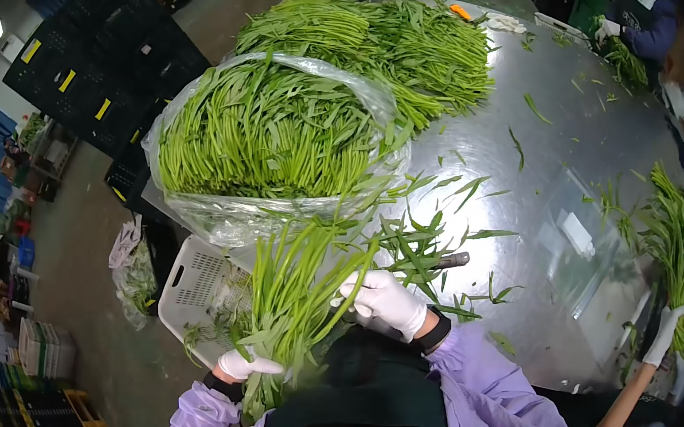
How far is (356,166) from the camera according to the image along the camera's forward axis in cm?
66.7

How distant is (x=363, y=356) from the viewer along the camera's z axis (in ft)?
1.61

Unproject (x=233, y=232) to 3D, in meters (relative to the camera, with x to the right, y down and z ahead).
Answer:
(-0.280, 0.051, 0.665)

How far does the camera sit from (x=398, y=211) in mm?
630

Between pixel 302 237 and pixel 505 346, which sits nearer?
pixel 302 237

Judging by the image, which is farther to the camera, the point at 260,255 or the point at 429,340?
the point at 260,255

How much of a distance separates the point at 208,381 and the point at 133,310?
1473 millimetres

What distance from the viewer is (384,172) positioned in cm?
65.9

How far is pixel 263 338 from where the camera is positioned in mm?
325

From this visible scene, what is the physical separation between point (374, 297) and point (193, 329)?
0.93 metres

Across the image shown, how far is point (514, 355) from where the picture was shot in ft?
1.49

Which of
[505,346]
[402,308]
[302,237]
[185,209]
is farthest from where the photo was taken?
[185,209]

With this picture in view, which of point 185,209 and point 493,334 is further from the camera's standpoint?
point 185,209

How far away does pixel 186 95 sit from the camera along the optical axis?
1.891ft

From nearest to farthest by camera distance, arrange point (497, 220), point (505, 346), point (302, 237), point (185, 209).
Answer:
point (302, 237)
point (505, 346)
point (497, 220)
point (185, 209)

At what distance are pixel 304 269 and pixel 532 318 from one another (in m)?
0.53

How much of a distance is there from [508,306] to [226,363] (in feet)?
1.87

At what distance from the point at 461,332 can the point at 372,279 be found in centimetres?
15.6

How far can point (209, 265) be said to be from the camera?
1.14 m

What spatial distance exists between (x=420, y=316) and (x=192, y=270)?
1.07 m

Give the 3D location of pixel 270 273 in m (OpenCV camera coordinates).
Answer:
(-0.101, 0.087, 0.376)

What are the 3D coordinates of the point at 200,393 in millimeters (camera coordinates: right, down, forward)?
(-206, 282, 308)

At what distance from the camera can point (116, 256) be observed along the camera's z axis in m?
1.39
